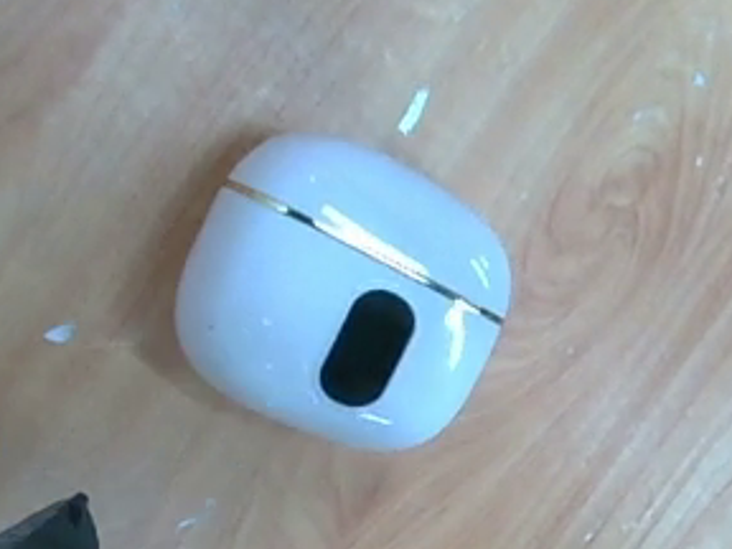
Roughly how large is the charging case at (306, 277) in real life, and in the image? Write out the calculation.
Actual size ≈ 5.1 cm
Opposite edges: (202, 233), (489, 355)
Apparent size = √((489 − 202)² + (355 − 233)²) = 312 px
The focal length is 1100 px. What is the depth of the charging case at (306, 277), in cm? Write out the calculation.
Distance from the camera = focal length × actual size ÷ apparent size = 1100 × 5.1 ÷ 312 = 18.0 cm
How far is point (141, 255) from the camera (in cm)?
17.3
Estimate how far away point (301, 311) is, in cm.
16.3
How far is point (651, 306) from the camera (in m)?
0.231
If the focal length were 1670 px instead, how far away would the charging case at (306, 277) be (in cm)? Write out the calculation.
Distance from the camera = focal length × actual size ÷ apparent size = 1670 × 5.1 ÷ 312 = 27.3 cm
